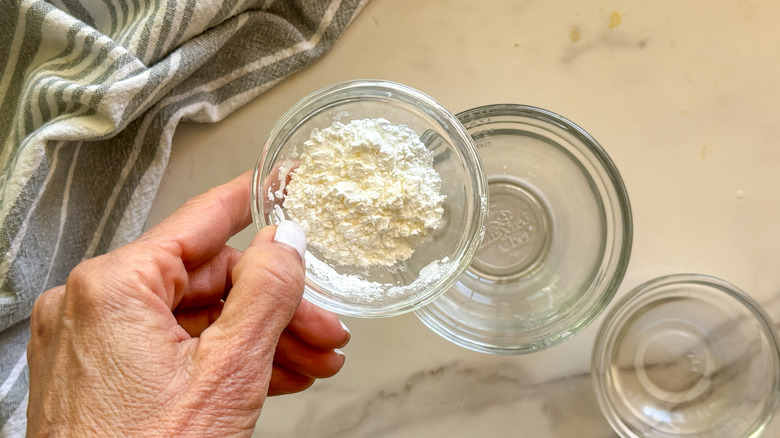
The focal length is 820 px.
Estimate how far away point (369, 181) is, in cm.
28.6
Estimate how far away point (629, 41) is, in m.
0.344
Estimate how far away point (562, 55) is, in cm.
34.4
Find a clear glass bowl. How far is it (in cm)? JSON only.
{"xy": [538, 235], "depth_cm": 35.1}
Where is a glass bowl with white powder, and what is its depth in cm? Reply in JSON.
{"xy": [374, 194], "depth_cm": 28.4}
